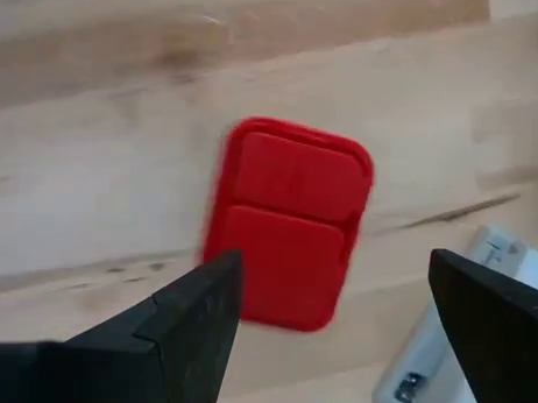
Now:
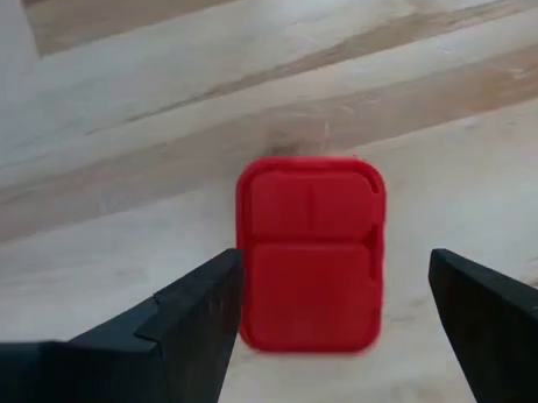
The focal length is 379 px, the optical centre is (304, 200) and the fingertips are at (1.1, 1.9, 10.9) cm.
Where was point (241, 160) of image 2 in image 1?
[136, 63]
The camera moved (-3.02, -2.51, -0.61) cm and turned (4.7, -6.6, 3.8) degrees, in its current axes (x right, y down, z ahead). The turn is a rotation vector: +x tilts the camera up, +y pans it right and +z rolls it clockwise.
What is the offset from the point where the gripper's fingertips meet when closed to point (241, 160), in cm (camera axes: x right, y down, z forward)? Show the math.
Same point in image 1: (136, 63)
Lens distortion: small
With the camera's turn undone = (136, 63) rotated by (-4.7, 6.6, -3.8) degrees = (182, 111)
Parallax in x = 182 - 241 = -59 px
Pixels from centre = 182 - 304 = -122 px
Depth = (focal length * move right - pixels from centre * move ahead) / parallax = (379 * (-3.02) - (-122) * (-0.61)) / (-59) = (-1144.58 - 74.42) / (-59) = -1219 / (-59) = 20.7 cm
Right of the camera = (x - centre x) * depth / focal length = (241 - 304) * 20.7 / 379 = -3.4 cm
Down from the camera = (y - centre y) * depth / focal length = (160 - 200) * 20.7 / 379 = -2.2 cm
From the fingertips = (right, down, depth) - fingertips = (-3.4, -2.2, 20.7) - (1.1, 1.9, 10.9) = (-4.5, -4.1, 9.8) cm
Would the fingertips close on that exact spot? no
